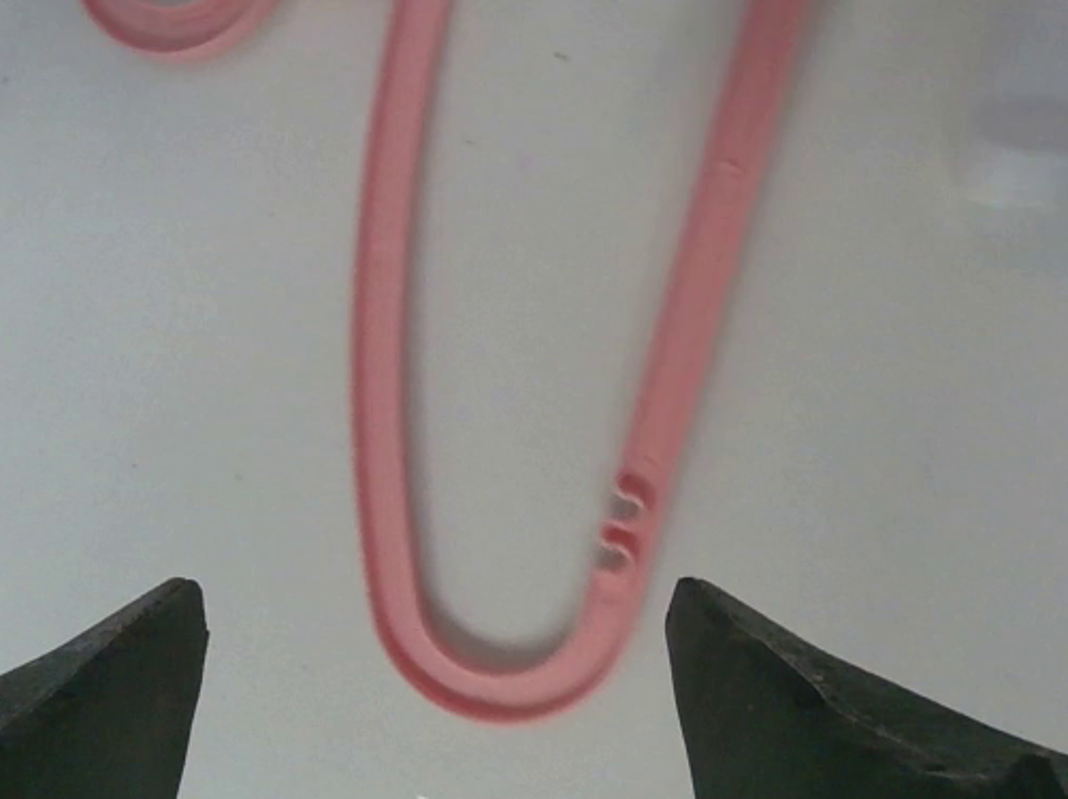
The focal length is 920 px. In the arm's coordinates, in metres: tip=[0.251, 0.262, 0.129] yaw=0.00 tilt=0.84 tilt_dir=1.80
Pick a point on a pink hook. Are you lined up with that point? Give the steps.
Pink hook: at (493, 693)
Going straight down, the gripper lands at: (540, 517)
Error right in the picture ≈ -0.014 m
Error up in the picture ≈ -0.052 m
Picture right, in the arm's axes = (cos(yaw), sin(yaw)) = (cos(0.00), sin(0.00)) = (1.000, 0.000)
Picture up, in the arm's axes = (-sin(yaw), cos(yaw)) = (0.000, 1.000)
Move = error right × picture right + error up × picture up = -0.014 × (1.000, 0.000) + (-0.052) × (0.000, 1.000) = (-0.014, -0.052) m
New position = tip + move = (0.251, 0.262) + (-0.014, -0.052) = (0.237, 0.210) m
Distance to move = √((-0.014)² + (-0.052)²) = 0.054 m
Lined up (within 0.02 m)? 0.054 ≥ 0.02, so no
